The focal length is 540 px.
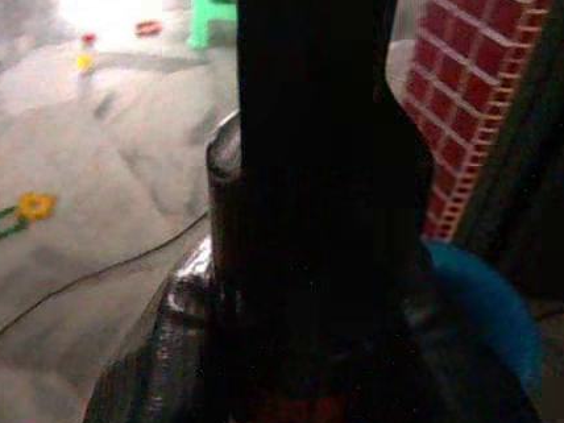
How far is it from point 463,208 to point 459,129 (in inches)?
4.94

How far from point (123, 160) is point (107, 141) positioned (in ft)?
0.262

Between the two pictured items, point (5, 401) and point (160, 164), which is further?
point (160, 164)

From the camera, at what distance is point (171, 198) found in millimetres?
1096

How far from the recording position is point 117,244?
3.299 ft

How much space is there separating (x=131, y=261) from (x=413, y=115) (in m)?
0.557

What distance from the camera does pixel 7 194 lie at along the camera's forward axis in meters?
1.078

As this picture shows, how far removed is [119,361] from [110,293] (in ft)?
3.025

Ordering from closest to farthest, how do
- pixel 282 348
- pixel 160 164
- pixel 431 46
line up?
pixel 282 348 → pixel 431 46 → pixel 160 164

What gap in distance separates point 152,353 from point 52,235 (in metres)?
1.044

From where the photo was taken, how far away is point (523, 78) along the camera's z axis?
0.630 meters

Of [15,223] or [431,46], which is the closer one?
[431,46]

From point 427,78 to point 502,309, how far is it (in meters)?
0.321

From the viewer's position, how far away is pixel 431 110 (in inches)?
29.61

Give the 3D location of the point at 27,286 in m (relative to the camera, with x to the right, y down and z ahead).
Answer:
(-0.458, 0.135, 0.928)

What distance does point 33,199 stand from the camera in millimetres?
1070

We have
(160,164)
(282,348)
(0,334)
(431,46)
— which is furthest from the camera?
(160,164)

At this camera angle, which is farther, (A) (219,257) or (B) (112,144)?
(B) (112,144)

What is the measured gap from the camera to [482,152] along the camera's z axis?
27.80 inches

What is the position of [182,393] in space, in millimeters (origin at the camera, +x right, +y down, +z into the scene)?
(-11, 21, 60)

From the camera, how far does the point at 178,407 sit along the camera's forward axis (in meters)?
0.059

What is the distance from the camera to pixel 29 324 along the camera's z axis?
88.0 cm

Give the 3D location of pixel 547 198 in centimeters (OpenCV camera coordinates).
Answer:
(38.3, -1.8, 79.8)
